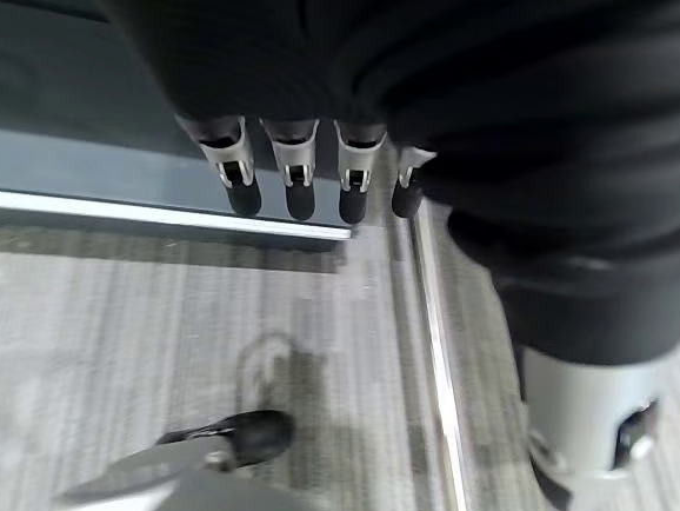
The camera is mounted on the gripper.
Point x=375, y=387 vs point x=660, y=345: is the first one nearer the camera?
Answer: no
How far is point x=221, y=4 from point x=375, y=387 in m?
Answer: 0.58 m
Find the distance between point x=221, y=4 and the camera. Report lengths in m.
Answer: 0.07 m
Does the gap between the lens and point x=231, y=131 exceed 0.17 m?
Answer: no
